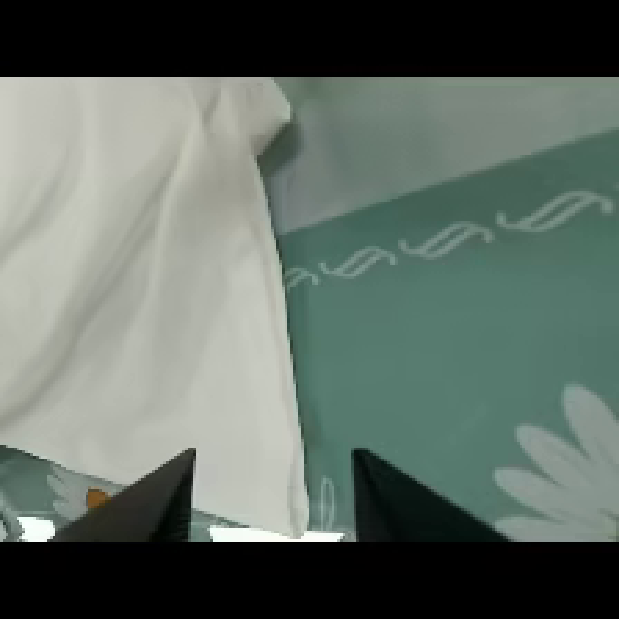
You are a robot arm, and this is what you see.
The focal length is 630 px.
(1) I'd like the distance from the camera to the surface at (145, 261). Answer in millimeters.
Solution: Relative to the camera, the surface at (145, 261) sits at a depth of 319 mm.
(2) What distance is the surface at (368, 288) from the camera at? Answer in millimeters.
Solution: In camera coordinates, the surface at (368, 288) has a depth of 248 mm.
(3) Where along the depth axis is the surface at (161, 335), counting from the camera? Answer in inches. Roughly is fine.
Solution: Seen from the camera, the surface at (161, 335) lies at a depth of 13 in.
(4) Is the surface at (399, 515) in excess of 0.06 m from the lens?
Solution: yes
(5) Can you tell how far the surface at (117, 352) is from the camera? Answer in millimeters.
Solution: The camera sees the surface at (117, 352) at a depth of 351 mm.
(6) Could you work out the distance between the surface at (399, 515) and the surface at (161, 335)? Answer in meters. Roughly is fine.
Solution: A straight line from the surface at (399, 515) to the surface at (161, 335) would be 0.20 m long.
